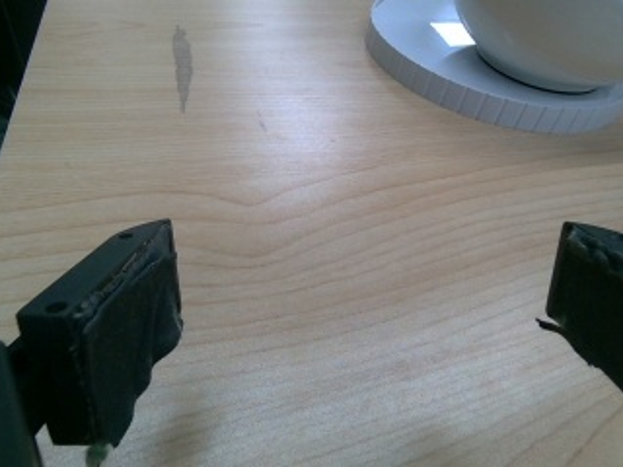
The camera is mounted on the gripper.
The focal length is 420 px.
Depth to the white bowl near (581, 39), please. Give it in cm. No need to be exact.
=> 19 cm
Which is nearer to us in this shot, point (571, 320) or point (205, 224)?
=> Point (571, 320)
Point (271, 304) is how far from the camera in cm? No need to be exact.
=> 13 cm
